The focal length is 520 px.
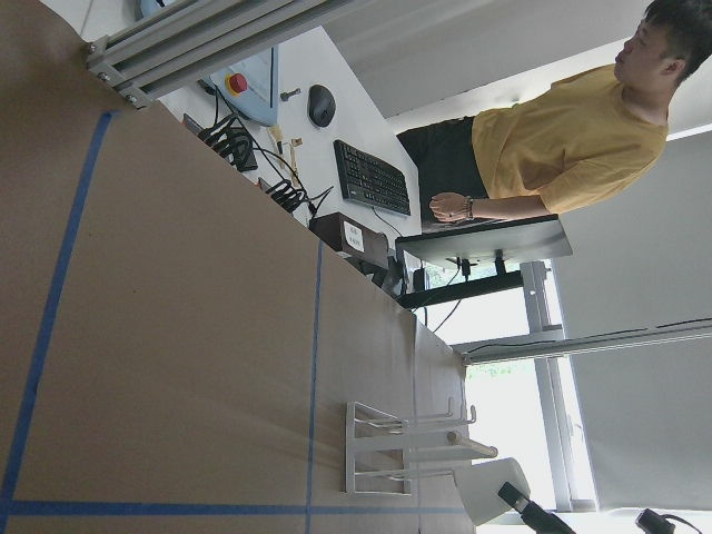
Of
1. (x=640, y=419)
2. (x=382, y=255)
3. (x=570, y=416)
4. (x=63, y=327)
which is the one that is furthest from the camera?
(x=570, y=416)

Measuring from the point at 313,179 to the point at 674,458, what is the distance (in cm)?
203.3

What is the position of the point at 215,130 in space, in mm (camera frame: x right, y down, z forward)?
(-200, -197, 731)

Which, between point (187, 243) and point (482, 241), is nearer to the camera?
point (187, 243)

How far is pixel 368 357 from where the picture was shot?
916 millimetres

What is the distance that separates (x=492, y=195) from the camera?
1.755 meters

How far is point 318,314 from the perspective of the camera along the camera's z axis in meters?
0.787

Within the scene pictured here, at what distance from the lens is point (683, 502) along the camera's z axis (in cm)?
208.5

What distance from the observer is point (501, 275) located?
1221mm

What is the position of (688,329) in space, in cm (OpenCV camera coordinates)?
(78.3, 14.1, 121.8)

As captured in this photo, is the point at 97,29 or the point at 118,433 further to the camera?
the point at 97,29

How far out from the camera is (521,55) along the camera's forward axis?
7.130 feet

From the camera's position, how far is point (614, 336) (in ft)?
4.216

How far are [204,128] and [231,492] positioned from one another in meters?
0.508

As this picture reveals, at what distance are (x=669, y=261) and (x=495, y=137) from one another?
53.04 inches

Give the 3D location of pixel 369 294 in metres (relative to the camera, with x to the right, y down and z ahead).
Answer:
(0.025, 0.046, 0.973)

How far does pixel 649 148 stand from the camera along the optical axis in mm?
1450

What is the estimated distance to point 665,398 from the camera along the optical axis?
7.353 feet

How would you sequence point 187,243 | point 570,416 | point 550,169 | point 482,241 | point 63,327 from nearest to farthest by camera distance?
point 63,327
point 187,243
point 482,241
point 550,169
point 570,416

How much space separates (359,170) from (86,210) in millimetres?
876

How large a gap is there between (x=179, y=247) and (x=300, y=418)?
288 millimetres

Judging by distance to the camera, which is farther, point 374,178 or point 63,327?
point 374,178

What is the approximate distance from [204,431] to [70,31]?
400 millimetres
